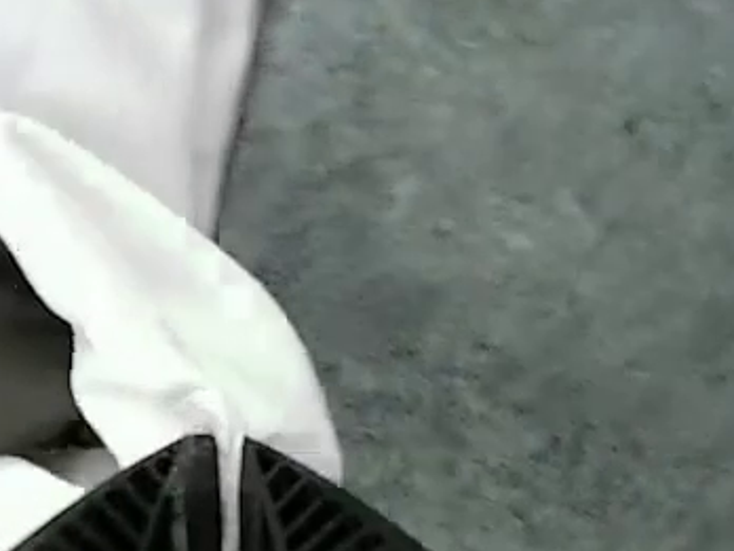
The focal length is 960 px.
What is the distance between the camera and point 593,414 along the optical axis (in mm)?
223

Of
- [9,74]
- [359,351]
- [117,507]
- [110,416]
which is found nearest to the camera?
[117,507]

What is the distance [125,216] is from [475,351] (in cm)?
9.6

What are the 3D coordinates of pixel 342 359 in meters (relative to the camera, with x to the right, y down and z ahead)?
(-0.005, 0.019, 0.213)

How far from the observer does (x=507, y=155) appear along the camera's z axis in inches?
8.76

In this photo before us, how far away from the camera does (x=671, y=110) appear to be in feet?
0.75

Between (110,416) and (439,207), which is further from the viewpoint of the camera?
(439,207)

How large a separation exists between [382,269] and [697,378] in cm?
7.6

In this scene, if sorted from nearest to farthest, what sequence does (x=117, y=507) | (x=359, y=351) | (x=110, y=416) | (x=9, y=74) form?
(x=117, y=507)
(x=110, y=416)
(x=9, y=74)
(x=359, y=351)

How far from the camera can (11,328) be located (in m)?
0.17

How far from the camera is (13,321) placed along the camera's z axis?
0.17 m

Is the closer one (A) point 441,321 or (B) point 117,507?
(B) point 117,507

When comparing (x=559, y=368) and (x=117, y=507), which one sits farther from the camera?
(x=559, y=368)

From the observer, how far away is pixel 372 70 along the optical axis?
0.22 metres

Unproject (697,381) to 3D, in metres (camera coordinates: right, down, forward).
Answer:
(0.074, 0.024, 0.228)

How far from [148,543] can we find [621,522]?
14.5 cm

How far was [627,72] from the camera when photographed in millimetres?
228

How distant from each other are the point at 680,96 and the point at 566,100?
26 millimetres

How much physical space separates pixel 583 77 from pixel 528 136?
0.02 m

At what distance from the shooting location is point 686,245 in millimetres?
229

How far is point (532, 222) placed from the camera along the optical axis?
223 millimetres

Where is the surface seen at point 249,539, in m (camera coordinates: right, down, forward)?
(-0.015, 0.033, 0.119)
